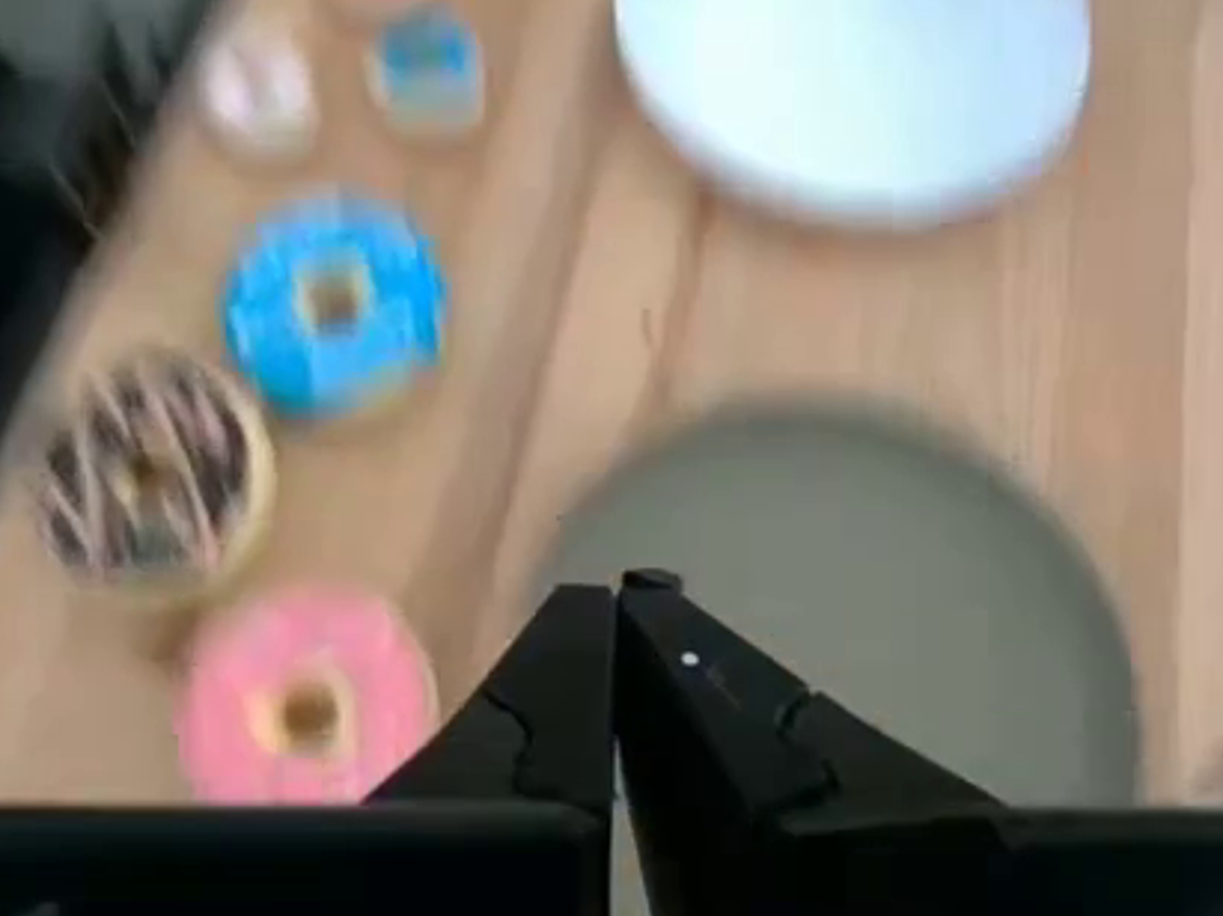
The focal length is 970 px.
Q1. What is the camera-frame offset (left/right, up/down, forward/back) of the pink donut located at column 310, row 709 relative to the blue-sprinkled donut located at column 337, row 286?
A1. left by 0.0 cm, down by 13.7 cm, back by 4.4 cm

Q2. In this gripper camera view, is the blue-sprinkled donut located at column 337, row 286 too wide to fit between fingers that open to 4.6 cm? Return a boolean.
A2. true

